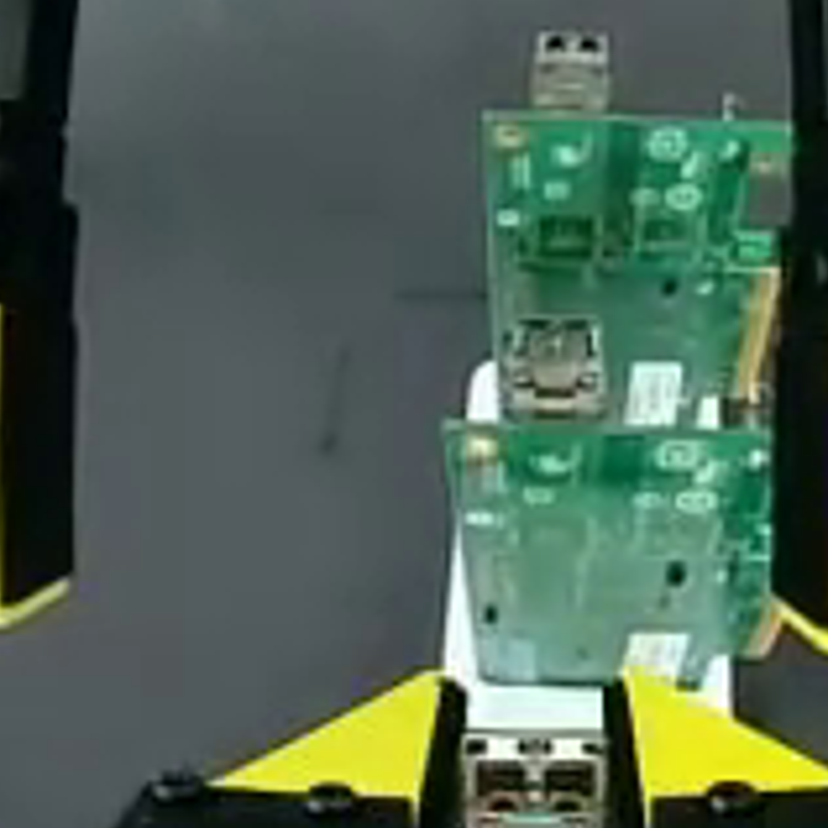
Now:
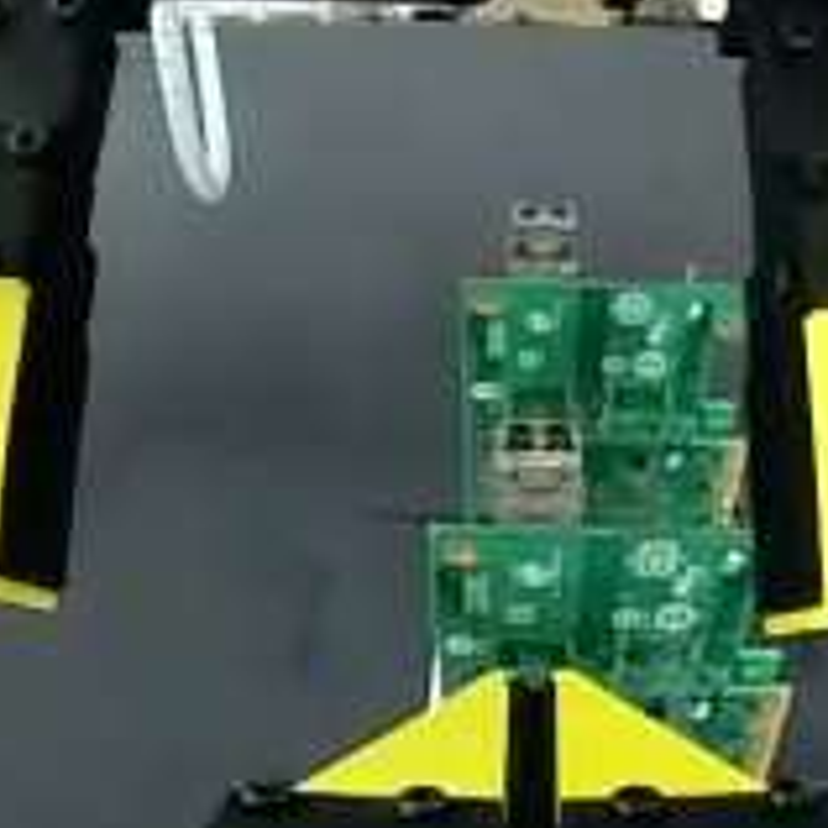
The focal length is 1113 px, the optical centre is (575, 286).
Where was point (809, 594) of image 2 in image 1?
[825, 619]
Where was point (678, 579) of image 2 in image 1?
[699, 470]
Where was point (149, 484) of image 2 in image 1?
[176, 263]
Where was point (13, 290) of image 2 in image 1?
out of view
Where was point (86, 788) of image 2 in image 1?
[123, 595]
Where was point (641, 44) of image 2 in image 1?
out of view
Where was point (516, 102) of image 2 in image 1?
out of view
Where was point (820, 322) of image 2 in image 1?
out of view
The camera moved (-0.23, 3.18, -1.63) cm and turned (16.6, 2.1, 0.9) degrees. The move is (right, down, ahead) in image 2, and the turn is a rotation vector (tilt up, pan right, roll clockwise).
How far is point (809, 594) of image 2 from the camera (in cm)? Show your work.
In image 1: (825, 619)
Lens distortion: too large to triangulate
Depth by eye ~ 11.7 cm
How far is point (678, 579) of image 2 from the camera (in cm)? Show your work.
In image 1: (699, 470)
Lens distortion: too large to triangulate
Depth by eye ~ 18.8 cm
